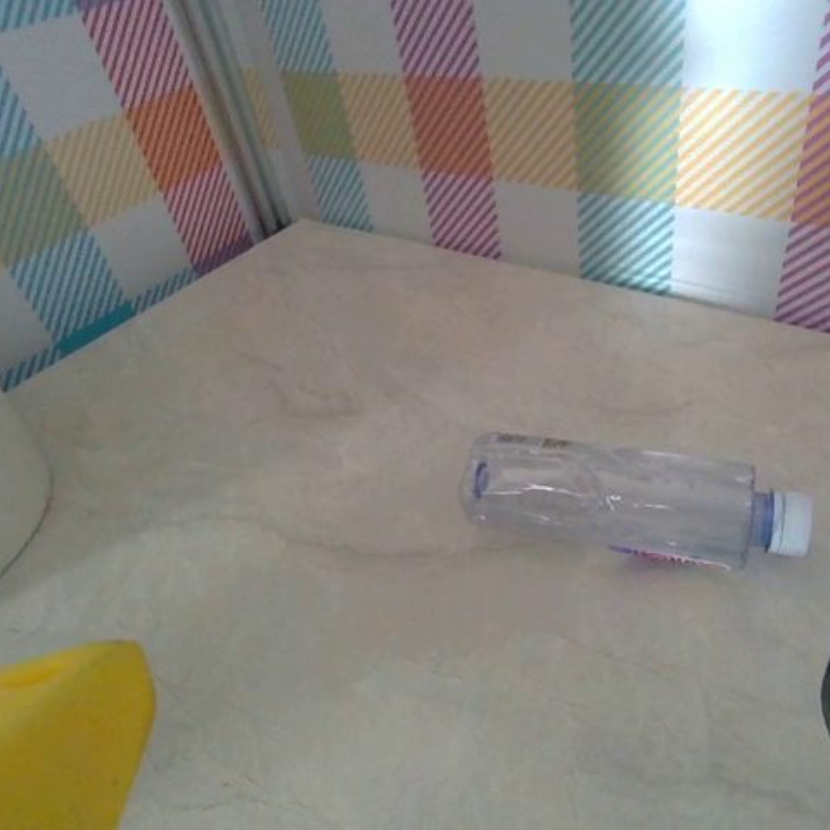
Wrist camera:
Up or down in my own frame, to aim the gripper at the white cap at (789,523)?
Move the gripper down.
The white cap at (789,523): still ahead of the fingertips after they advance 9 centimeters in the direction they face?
yep
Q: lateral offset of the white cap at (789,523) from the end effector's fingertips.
That's 151 millimeters to the right.
